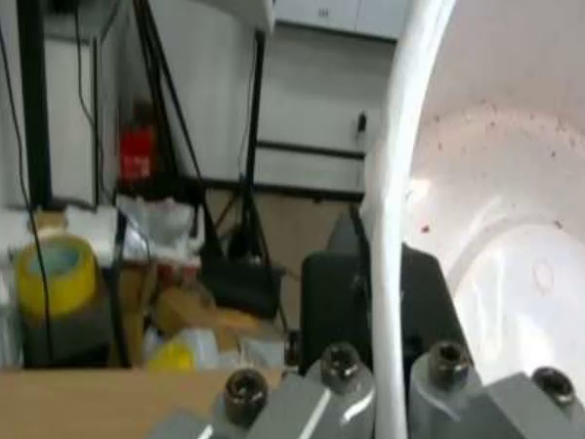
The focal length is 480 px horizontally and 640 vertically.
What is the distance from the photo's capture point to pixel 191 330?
1.656 meters

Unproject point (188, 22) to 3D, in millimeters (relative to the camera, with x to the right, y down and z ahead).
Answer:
(-551, -782, 2588)

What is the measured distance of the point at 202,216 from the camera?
2.339 metres

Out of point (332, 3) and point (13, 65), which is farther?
point (332, 3)

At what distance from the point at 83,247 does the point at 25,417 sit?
0.405m

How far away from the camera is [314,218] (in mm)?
2912

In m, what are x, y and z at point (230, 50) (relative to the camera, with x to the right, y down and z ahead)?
(-0.334, -0.696, 2.665)

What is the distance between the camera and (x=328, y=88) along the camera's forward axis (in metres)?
2.828

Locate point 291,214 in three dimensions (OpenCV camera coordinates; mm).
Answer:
(-2, -22, 2908)

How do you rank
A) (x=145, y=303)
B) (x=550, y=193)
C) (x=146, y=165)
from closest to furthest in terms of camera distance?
(x=550, y=193) → (x=145, y=303) → (x=146, y=165)

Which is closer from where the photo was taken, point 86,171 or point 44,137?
point 44,137

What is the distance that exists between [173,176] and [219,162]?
1.244 feet

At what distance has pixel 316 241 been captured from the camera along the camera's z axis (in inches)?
105.83

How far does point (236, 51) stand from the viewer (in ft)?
8.765

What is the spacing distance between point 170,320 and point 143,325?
0.095 m

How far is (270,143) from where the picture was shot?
283.0 centimetres

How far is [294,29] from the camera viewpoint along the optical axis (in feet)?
8.450

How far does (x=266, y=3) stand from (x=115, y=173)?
117.5 cm

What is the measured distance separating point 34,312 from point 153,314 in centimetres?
91.2

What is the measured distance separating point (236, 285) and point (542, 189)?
1.924 m

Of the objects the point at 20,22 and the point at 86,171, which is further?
the point at 86,171

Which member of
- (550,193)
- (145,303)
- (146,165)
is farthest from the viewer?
(146,165)

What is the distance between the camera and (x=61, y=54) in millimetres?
1490
